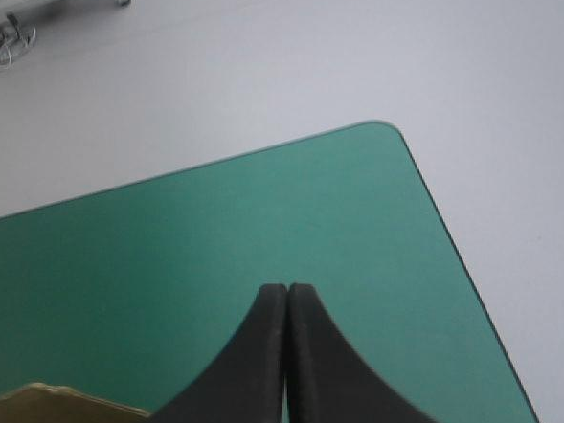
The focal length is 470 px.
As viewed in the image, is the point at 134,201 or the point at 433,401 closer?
the point at 433,401

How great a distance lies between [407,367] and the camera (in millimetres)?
357

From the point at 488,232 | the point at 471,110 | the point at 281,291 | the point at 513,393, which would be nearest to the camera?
the point at 281,291

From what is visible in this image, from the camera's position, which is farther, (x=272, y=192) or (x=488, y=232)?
(x=272, y=192)

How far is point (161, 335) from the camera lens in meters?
0.412

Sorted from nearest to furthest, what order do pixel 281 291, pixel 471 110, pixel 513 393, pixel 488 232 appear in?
1. pixel 281 291
2. pixel 513 393
3. pixel 488 232
4. pixel 471 110

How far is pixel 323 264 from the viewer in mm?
419

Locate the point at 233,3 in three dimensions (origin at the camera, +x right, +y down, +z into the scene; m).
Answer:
(-0.069, -0.296, 0.664)

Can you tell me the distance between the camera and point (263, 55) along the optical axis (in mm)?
587

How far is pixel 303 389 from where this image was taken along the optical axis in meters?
0.077

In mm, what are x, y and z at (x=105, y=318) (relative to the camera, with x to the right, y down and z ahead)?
(-158, 96, 432)

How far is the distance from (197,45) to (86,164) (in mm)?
217

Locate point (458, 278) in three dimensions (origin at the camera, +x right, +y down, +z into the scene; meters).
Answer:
(0.142, 0.054, 0.387)

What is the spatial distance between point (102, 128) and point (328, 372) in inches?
21.58

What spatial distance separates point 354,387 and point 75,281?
441 millimetres

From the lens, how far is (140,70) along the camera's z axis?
616mm

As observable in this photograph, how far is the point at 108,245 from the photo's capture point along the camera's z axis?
1.570 ft

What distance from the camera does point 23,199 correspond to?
1.738 feet

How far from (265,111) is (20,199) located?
29.0 centimetres

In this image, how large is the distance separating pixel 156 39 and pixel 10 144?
232 millimetres

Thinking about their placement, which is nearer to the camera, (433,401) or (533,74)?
(433,401)

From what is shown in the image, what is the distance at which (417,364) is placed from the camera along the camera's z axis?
35.7 cm

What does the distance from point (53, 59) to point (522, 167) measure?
2.019ft
